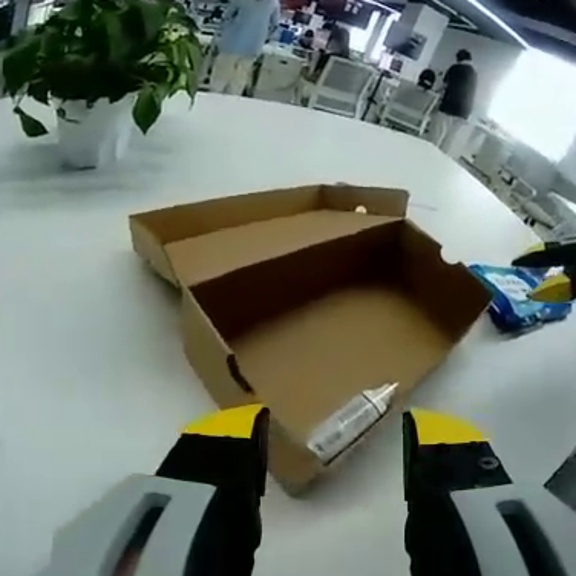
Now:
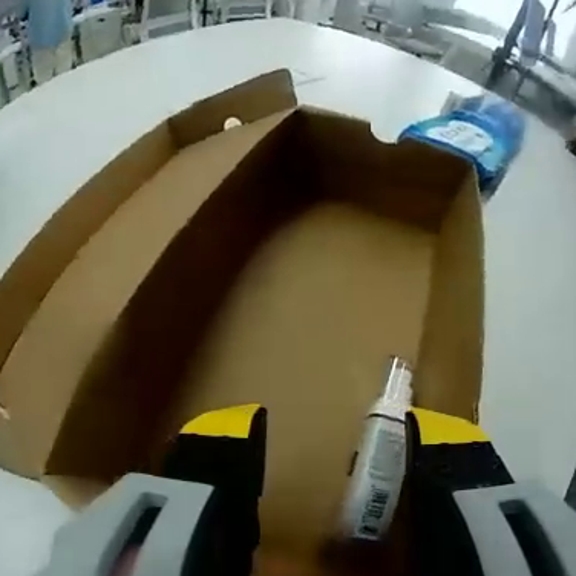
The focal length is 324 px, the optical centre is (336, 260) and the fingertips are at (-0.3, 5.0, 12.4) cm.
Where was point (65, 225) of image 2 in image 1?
[222, 209]
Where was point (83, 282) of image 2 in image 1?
[222, 243]
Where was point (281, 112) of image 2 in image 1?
[391, 217]
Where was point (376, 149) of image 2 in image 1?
[437, 264]
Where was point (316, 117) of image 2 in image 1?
[412, 229]
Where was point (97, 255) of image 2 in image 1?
[235, 235]
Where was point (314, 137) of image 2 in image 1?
[406, 242]
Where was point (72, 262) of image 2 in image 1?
[218, 231]
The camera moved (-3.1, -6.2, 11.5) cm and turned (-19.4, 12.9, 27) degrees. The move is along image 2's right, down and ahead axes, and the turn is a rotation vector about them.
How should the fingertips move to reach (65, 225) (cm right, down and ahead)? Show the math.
Same point in image 1: (222, 209)
Lens distortion: too large to triangulate
Depth by eye ≈ 19.2 cm
Right of the camera ≈ -21.9 cm
Down from the camera ≈ -2.8 cm
From the fingertips = (right, down, depth) - fingertips = (-21.9, -2.8, 19.2) - (-0.3, 5.0, 12.4) = (-21.6, -7.8, 6.8) cm
Between the fingers? no
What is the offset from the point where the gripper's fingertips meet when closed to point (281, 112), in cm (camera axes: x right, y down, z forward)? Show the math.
Same point in image 1: (391, 217)
Lens distortion: too large to triangulate
Depth by eye ≈ 24.5 cm
Right of the camera ≈ -4.6 cm
Down from the camera ≈ -12.2 cm
From the fingertips = (right, down, depth) - fingertips = (-4.6, -12.2, 24.5) - (-0.3, 5.0, 12.4) = (-4.3, -17.2, 12.1) cm
Between the fingers? no
